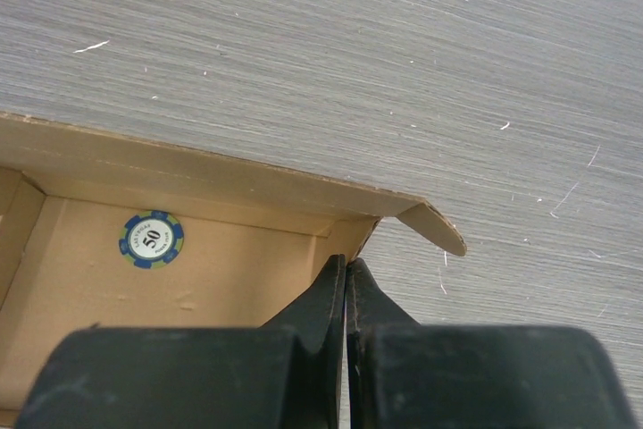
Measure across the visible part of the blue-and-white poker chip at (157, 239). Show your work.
Actual size ≈ 4.1 cm
Edge pixels: (119, 239), (183, 239)
Size in the image = 183 - 119 = 64 px
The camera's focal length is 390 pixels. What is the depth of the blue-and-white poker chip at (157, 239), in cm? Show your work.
Depth = focal length * actual size / size in the image = 390 * 4.1 / 64 = 25.0 cm
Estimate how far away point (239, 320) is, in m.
0.261
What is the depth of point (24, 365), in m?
0.231
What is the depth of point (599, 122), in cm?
37.1
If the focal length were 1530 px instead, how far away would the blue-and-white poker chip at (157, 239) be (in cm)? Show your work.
Depth = focal length * actual size / size in the image = 1530 * 4.1 / 64 = 98.0 cm
